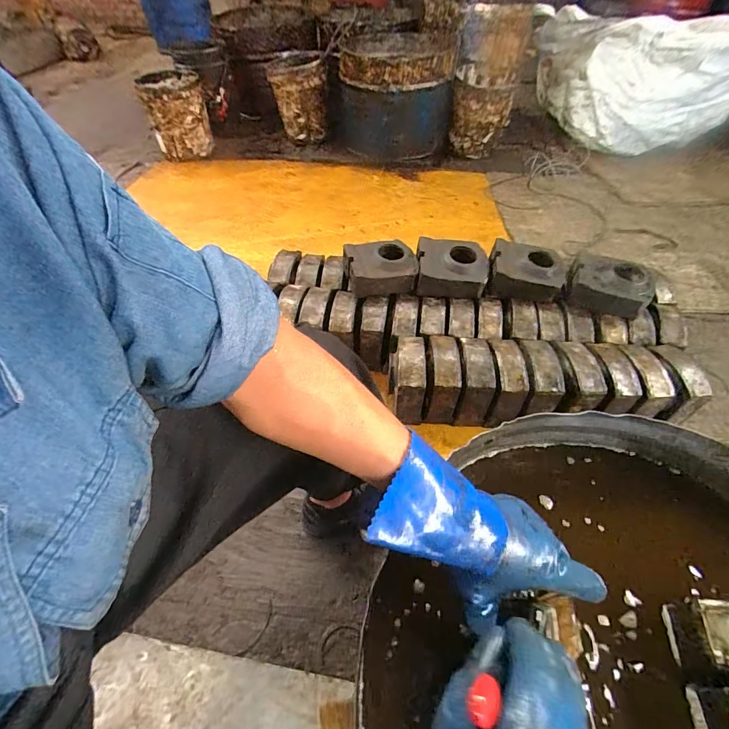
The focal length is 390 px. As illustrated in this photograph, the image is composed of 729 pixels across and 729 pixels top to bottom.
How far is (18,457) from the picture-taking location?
19.1cm

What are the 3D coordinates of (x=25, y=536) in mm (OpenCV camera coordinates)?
(-170, 86, 195)

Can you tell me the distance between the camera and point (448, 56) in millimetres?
1776

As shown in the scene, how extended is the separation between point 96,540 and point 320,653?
1.991ft

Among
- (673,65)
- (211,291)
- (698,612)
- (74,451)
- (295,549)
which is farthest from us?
(673,65)

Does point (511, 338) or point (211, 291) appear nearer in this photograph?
point (211, 291)

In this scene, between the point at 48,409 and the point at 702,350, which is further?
the point at 702,350

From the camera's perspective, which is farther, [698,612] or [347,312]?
[347,312]

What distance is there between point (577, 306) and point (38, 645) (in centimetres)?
113.7

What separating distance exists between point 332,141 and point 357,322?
1.660 metres

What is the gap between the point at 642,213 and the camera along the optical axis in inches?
69.99

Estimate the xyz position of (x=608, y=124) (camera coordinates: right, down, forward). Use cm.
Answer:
(131.0, -129.2, 208.2)

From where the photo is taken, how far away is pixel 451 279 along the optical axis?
1026 millimetres

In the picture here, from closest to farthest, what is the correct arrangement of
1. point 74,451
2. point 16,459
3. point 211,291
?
point 16,459 → point 74,451 → point 211,291

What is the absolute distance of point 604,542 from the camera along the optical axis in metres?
0.499

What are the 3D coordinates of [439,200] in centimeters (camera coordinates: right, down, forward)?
(35.9, -78.6, 185.7)

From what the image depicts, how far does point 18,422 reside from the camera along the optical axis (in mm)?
193

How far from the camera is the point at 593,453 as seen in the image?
0.572m

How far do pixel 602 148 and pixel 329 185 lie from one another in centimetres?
152.5

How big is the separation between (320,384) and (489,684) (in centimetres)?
22.6

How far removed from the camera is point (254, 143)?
8.132 feet

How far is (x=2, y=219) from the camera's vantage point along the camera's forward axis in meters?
0.178

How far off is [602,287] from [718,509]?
0.624 metres
